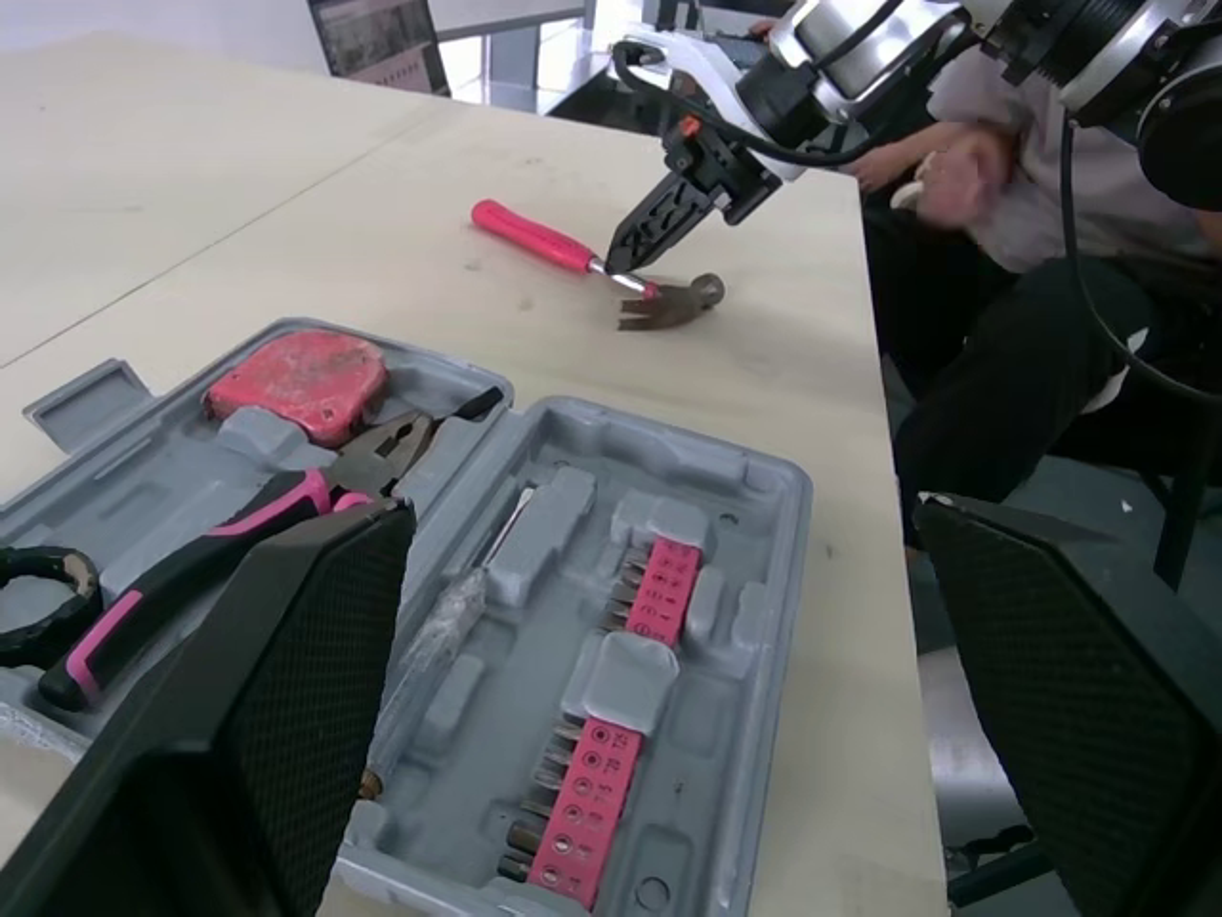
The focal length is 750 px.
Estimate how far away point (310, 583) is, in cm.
6.9
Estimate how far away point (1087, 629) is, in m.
0.067
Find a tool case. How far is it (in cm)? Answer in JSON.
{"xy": [155, 472], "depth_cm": 26.8}
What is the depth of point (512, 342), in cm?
39.3
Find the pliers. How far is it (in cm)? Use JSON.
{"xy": [367, 469], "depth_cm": 27.6}
